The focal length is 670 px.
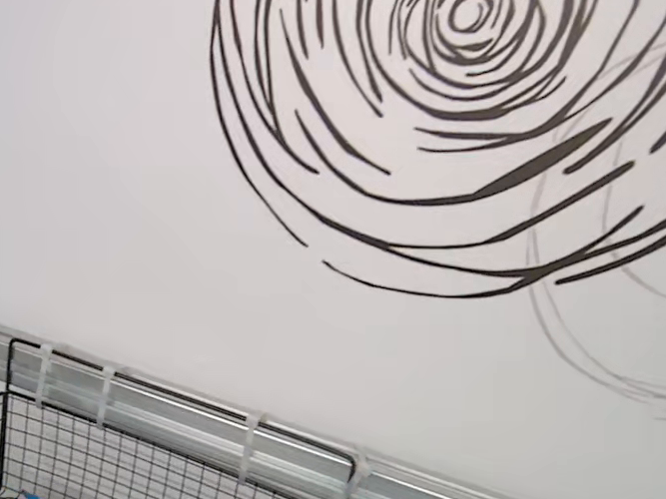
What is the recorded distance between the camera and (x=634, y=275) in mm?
414

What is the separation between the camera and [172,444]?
1.464 ft

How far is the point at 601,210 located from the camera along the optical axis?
0.413 metres

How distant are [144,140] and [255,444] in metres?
0.205

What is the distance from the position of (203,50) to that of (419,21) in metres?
0.128

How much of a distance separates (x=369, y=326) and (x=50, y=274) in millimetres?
240

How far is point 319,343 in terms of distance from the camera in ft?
1.476

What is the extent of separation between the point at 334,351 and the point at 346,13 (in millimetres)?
188

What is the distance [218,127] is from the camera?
17.43 inches

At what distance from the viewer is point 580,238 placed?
41.6 centimetres

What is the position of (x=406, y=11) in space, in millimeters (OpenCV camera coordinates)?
(34, -118, 415)

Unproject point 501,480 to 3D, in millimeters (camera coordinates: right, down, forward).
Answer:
(103, 140, 441)

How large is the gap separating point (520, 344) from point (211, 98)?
236 millimetres

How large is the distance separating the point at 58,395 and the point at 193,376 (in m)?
0.100

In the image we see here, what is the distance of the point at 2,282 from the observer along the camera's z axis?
1.614ft

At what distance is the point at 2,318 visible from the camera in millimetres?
498

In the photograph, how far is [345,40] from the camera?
42.2 centimetres

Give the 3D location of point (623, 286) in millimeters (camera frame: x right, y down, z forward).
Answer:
(154, 24, 416)
